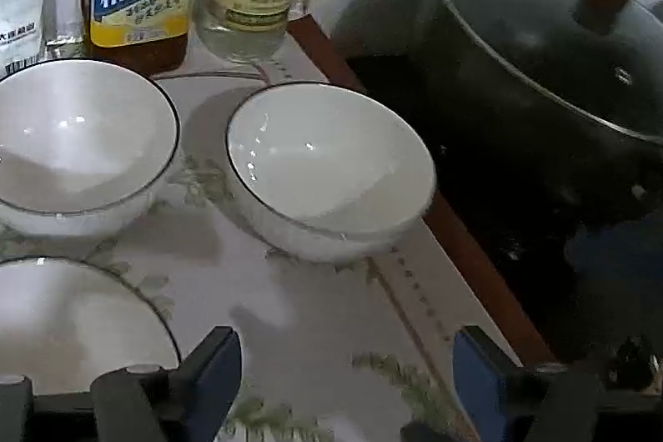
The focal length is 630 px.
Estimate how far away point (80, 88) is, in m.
0.347
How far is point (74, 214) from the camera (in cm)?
27.4
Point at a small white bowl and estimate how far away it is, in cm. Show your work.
Location: (331, 174)
Edge pixels: (228, 172), (434, 172)
Size in pixels = 434 - 228 = 206 px
Physical size: about 11.9 cm
Distance from the camera = focal length * physical size / size in pixels = 630 * 11.9 / 206 = 36.4 cm
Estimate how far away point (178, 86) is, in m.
0.435
